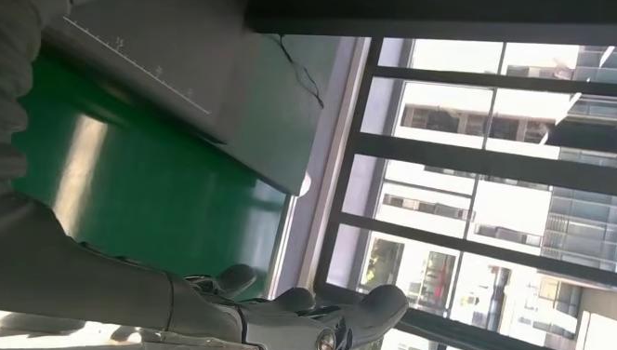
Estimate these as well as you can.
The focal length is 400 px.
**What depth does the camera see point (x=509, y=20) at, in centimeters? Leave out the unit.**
37.9

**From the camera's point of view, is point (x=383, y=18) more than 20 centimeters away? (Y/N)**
Y

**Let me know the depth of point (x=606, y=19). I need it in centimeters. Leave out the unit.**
35.1

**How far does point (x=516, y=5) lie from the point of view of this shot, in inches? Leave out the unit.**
15.0

